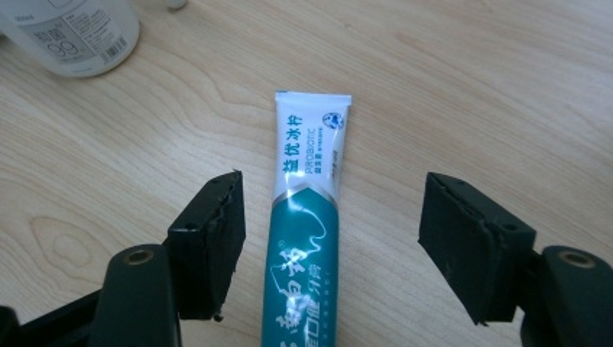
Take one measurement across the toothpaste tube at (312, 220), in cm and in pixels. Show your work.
Real size ~ 3.2 cm
Edges: (271, 218), (338, 222)
Apparent size = sqrt((338 - 271)**2 + (222 - 218)**2) = 67 px
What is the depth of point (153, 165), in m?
0.18
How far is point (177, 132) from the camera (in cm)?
19.3
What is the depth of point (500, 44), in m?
0.21
